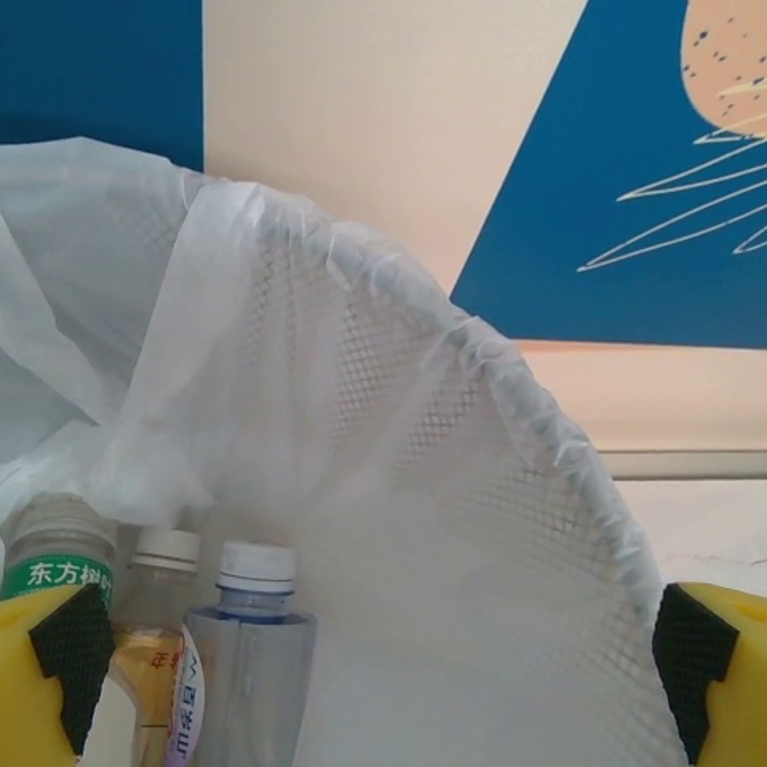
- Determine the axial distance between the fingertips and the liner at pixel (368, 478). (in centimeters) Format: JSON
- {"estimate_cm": 8.9}
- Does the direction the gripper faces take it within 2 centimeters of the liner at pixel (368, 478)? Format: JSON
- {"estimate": false}
